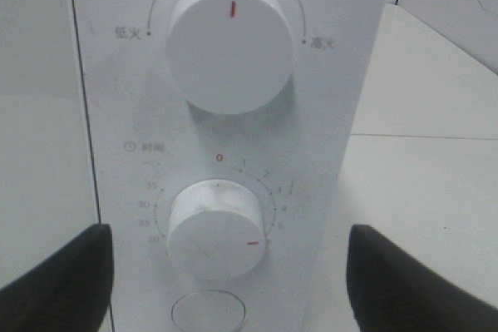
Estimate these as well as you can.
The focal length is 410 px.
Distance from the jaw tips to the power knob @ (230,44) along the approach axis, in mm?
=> 15 mm
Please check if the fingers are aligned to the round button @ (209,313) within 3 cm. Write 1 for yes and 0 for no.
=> 0
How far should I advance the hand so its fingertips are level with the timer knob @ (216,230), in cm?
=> 2.8 cm
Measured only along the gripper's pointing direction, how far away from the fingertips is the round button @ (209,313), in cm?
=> 5.7 cm
